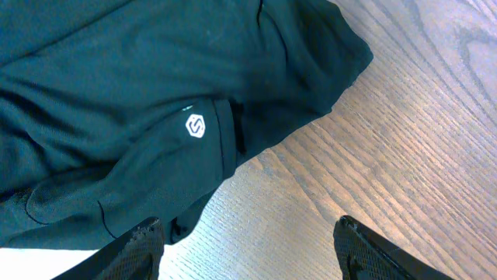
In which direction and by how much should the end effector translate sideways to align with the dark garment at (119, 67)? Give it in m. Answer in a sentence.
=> The horizontal offset in the image from the tool tip to the dark garment is 0.120 m to the left.
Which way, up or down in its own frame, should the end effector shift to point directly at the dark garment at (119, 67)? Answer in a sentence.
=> To aim directly at the dark garment at (119, 67), the end effector must shift, in its own frame, up.
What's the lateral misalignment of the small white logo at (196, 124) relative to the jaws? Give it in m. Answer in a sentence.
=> To line the gripper up with the small white logo at (196, 124), it needs to move 0.045 m to the left.
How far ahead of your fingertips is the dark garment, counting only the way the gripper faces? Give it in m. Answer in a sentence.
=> In the gripper's forward direction, the gap from the tips to the dark garment measures 0.165 m.
